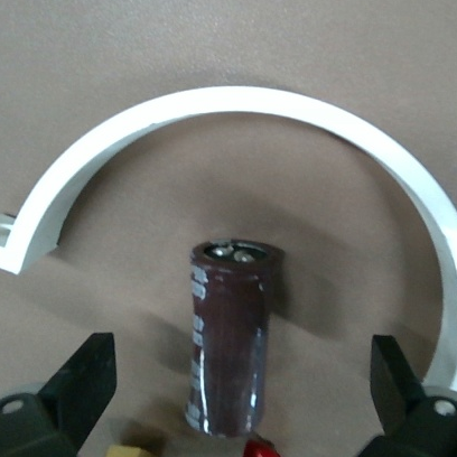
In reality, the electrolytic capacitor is 25 mm wide.
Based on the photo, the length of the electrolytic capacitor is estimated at 67 mm.
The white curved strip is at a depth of 130 mm.
